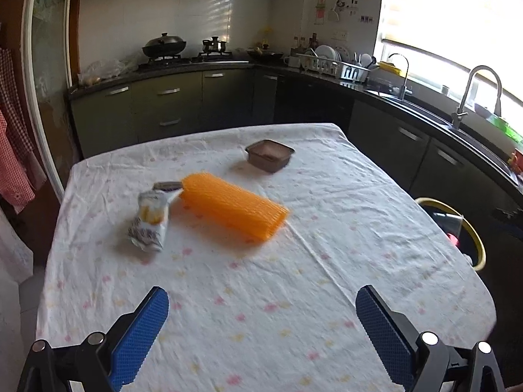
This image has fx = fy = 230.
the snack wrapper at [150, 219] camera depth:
23.8 cm.
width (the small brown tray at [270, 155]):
7.5 cm.
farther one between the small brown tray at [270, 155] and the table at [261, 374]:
The small brown tray.
